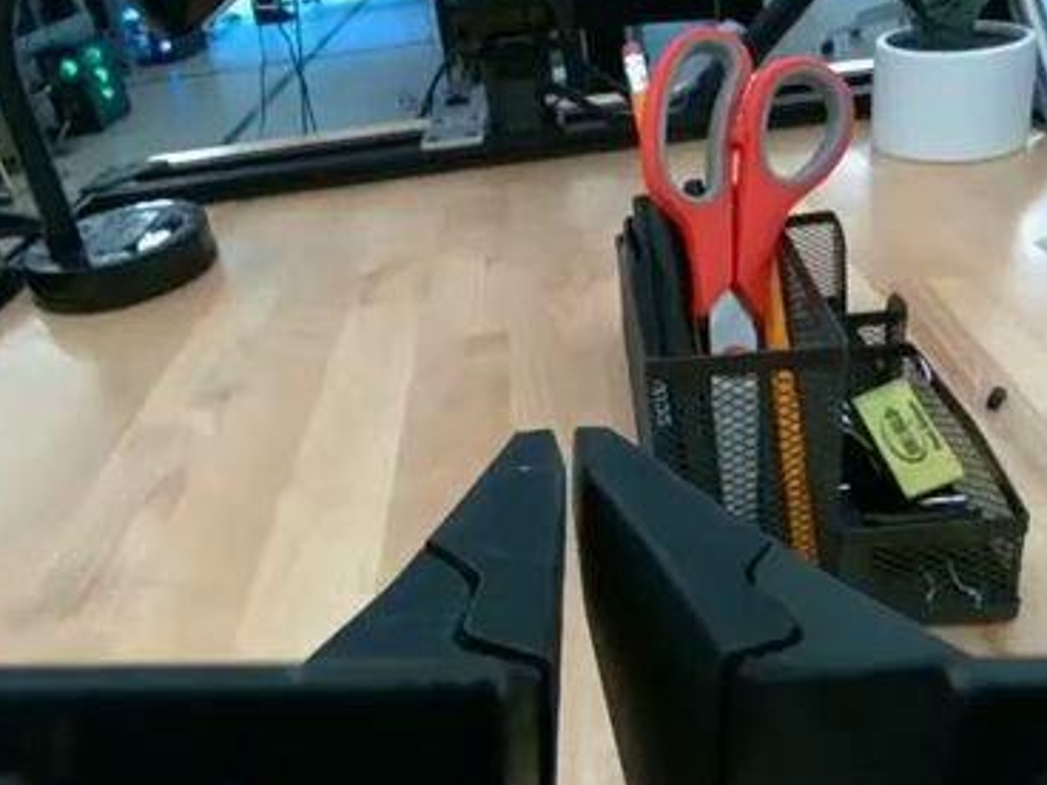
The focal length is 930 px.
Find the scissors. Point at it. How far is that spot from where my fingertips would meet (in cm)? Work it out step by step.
Where the fingertips would meet: pixel (557, 459), depth ≈ 11.0 cm
Scissors: pixel (732, 217), depth ≈ 30.0 cm
Ahead = object depth − fingertip depth = 30.0 − 11.0 = 19.0 cm
Right of the fingertips ≈ 7.5 cm
Down from the fingertips ≈ -4.5 cm
Distance = √(ahead² + right² + down²) = √(19.0² + 7.5² + (-4.5)²) = 20.9 cm
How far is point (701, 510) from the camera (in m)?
0.081
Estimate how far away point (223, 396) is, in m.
0.472
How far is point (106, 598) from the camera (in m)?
0.345
